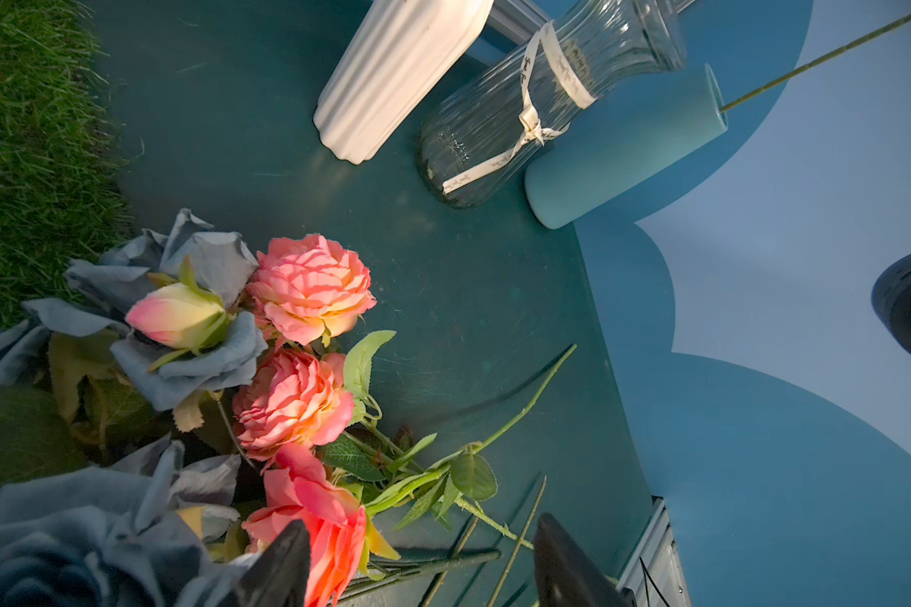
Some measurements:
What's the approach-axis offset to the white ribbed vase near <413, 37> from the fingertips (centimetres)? Roughly 19.0 centimetres
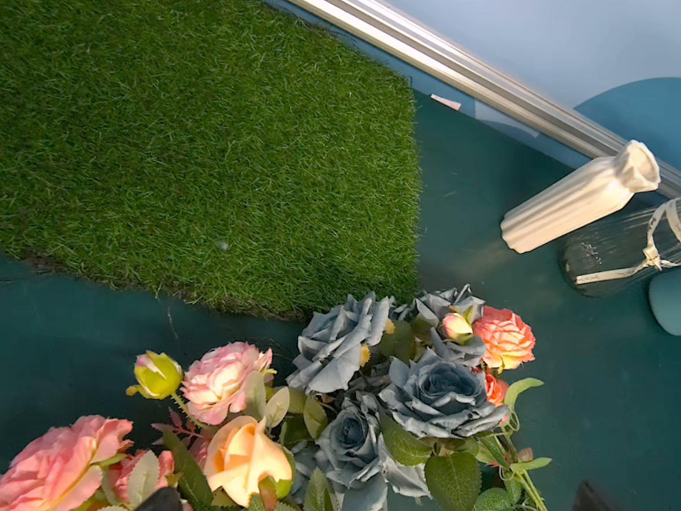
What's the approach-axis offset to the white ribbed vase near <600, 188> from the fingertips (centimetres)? Roughly 34.2 centimetres
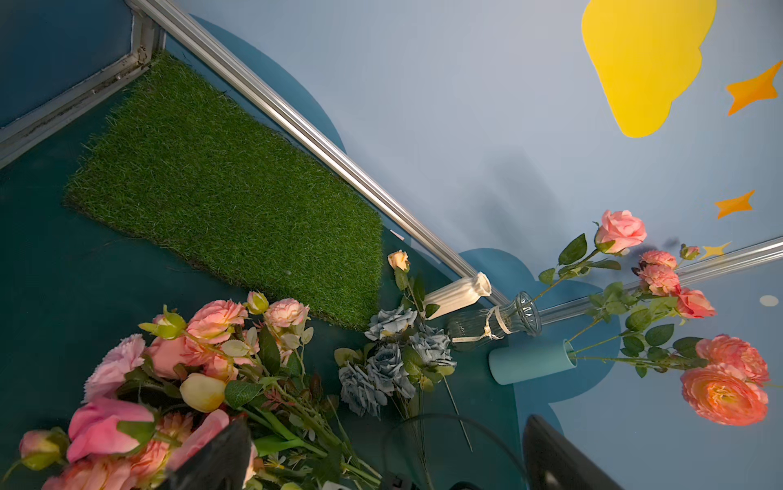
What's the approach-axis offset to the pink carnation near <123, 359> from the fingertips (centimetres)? Roughly 10.0 centimetres
